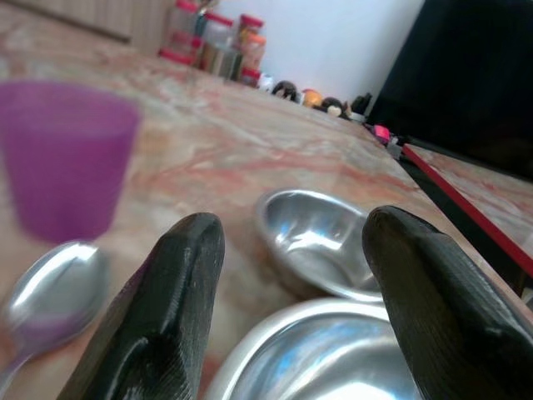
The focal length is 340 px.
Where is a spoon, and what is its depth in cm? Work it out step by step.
Location: (52, 292)
Edges: (17, 283), (65, 342)
Size in the image = √((65 − 17)² + (342 − 283)²) = 76 px
True size ≈ 3.5 cm
Distance = focal length × true size ÷ size in the image = 340 × 3.5 ÷ 76 = 15.7 cm
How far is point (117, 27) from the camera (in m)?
0.853
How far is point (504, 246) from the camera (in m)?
0.494
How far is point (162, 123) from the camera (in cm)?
42.6
